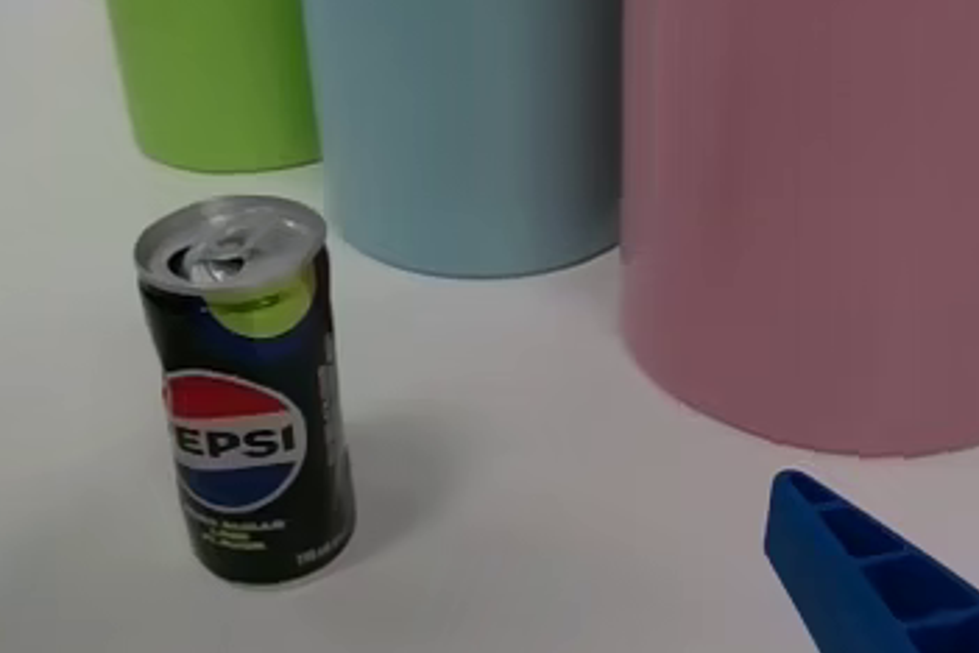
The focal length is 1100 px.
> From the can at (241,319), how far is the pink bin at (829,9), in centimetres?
17.5
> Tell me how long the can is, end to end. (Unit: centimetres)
11.0
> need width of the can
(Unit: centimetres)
4.6
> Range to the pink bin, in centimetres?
29.0
